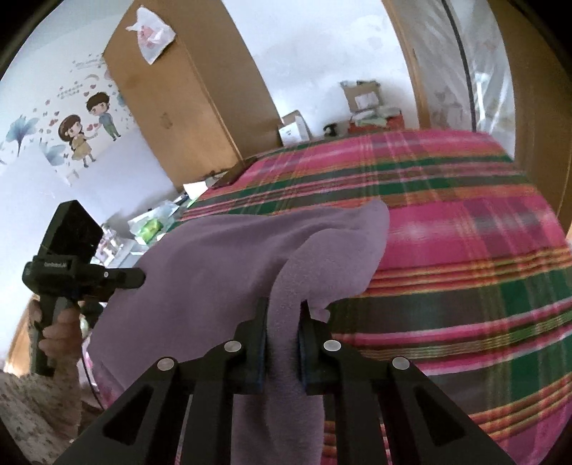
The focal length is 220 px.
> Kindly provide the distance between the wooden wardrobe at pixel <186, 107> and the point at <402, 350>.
Roughly 54.1 inches
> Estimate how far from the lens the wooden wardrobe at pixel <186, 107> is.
Roughly 38.7 inches
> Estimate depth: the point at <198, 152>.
Roughly 48.3 inches
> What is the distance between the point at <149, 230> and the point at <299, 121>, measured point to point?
Roughly 45.4 inches
